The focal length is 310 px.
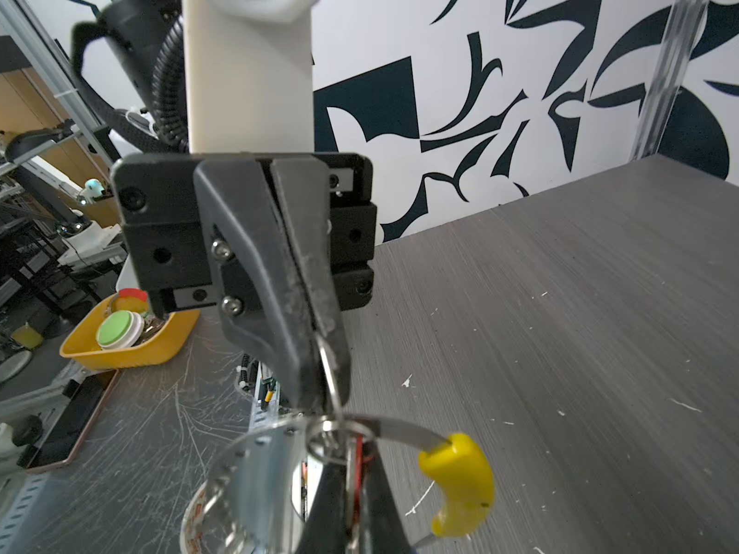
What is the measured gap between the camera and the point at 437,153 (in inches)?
25.98

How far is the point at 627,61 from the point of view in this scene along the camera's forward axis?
620 millimetres

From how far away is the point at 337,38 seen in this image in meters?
0.515

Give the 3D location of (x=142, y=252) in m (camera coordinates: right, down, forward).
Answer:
(-0.085, -0.008, 0.112)

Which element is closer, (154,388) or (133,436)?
(133,436)

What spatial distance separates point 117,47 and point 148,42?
0.60 inches

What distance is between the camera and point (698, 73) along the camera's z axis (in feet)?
1.962

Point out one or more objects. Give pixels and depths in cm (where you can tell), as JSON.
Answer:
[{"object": "thin red key", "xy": [359, 455], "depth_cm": 8.3}, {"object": "yellow bin", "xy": [130, 345]}]

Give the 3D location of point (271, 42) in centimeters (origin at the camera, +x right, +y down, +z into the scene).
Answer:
(-3.3, -7.4, 10.4)

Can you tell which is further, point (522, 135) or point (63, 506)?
point (522, 135)

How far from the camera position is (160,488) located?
0.394 metres

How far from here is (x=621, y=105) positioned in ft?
2.185

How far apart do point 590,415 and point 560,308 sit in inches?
5.91

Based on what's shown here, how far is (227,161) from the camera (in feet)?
0.334

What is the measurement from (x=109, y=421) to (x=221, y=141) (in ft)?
1.963

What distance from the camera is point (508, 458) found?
0.342 metres

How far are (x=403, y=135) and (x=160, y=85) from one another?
1.778ft
